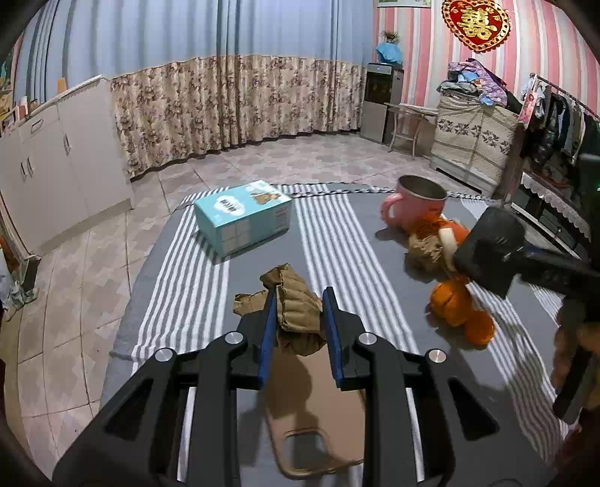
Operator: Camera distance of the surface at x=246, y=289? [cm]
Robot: Around 22.3 cm.
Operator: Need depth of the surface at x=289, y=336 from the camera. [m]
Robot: 0.111 m.
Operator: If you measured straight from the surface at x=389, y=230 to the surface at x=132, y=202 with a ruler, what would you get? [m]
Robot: I'd say 1.566 m.
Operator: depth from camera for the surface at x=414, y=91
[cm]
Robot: 209.5 cm.
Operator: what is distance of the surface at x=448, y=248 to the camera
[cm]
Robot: Around 22.4 cm.
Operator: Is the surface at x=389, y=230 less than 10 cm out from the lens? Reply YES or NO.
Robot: NO.
